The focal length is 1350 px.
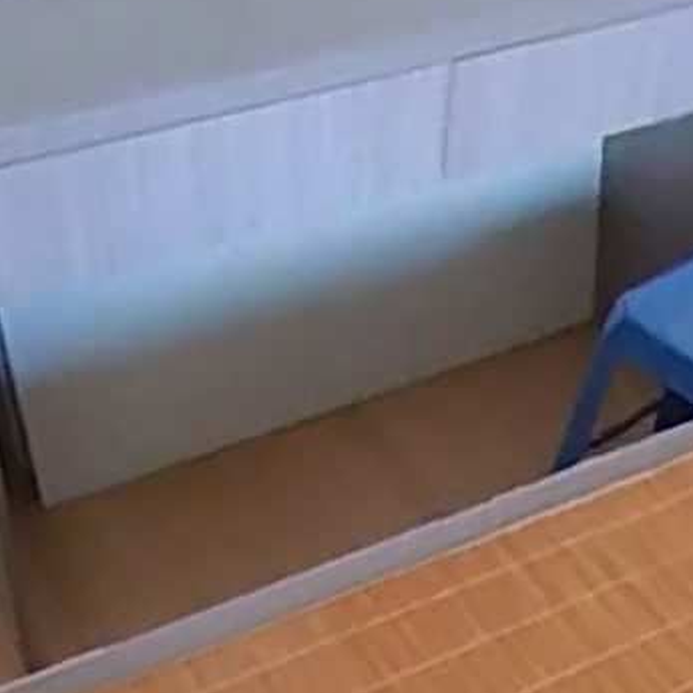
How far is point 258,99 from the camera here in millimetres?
1502

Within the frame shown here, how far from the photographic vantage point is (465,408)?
7.067ft

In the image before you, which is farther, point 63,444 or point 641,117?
point 63,444

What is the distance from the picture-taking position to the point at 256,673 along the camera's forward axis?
110.5 centimetres

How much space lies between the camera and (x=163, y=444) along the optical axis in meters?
2.170

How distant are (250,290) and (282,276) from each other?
45 millimetres

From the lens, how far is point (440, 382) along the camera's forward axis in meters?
2.213

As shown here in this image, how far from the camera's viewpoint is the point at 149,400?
2105 mm

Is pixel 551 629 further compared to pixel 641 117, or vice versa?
pixel 641 117

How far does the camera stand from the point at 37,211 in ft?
4.788

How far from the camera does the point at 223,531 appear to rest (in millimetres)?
2238

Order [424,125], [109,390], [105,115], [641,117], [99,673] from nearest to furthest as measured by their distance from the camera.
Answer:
[99,673], [105,115], [424,125], [641,117], [109,390]

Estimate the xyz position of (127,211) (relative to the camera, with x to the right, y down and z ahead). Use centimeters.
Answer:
(-24.0, -14.6, 151.4)

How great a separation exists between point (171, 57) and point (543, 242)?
2.439 ft

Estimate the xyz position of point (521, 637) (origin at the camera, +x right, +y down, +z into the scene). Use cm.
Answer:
(15.0, 24.9, 114.1)

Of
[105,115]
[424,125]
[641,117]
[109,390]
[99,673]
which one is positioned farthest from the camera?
[109,390]

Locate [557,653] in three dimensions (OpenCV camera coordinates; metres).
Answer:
(0.179, 0.261, 1.128)

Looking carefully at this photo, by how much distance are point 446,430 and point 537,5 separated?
0.690 metres

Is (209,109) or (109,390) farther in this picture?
(109,390)

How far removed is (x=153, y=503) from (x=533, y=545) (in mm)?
1091

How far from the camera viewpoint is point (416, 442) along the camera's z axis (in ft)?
7.140

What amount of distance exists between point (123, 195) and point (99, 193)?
28mm

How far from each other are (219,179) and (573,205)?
0.865m
